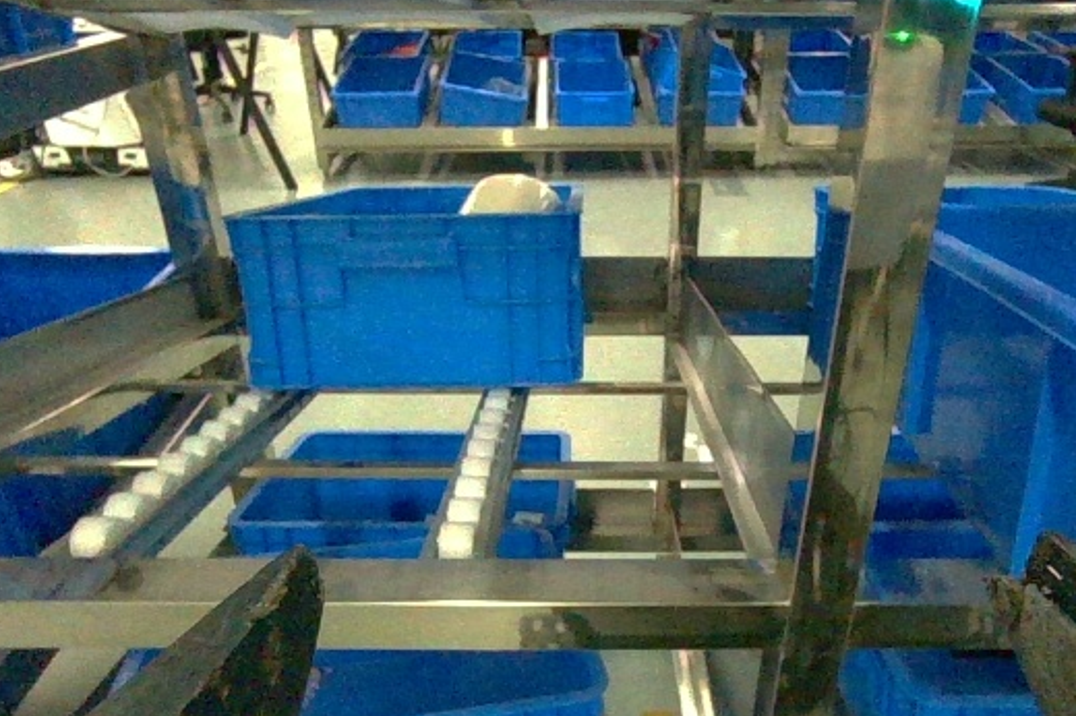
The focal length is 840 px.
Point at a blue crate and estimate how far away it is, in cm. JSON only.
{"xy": [371, 286], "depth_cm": 75.1}
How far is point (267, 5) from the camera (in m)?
0.734
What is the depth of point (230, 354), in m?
1.120
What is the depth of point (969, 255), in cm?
52.1
